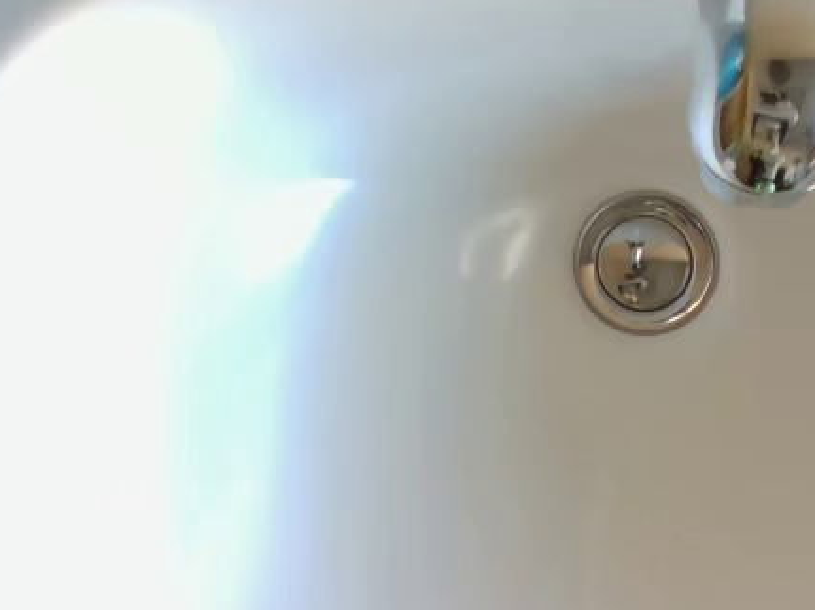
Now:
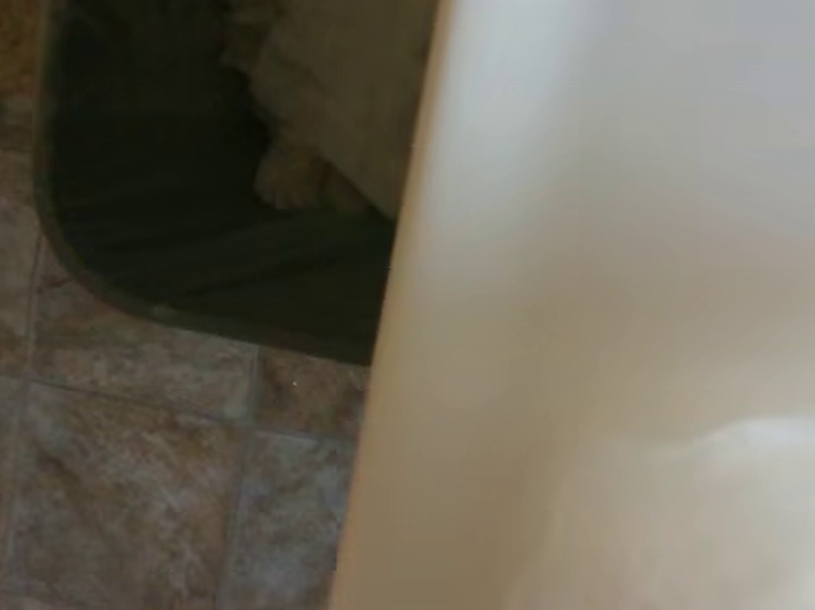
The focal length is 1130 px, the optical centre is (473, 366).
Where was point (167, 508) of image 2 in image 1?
out of view
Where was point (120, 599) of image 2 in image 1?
out of view
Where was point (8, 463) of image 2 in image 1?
out of view
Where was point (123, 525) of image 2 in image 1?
out of view
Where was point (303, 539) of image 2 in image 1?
out of view
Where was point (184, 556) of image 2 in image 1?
out of view
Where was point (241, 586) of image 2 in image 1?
out of view
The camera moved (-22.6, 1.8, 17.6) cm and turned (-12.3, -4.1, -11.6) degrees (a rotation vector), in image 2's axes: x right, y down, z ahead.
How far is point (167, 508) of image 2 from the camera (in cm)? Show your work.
In image 1: out of view, so can't triangulate
Depth by eye ≈ 103.8 cm
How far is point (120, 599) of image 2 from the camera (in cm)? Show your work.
In image 1: out of view, so can't triangulate
Depth by eye ≈ 105.8 cm
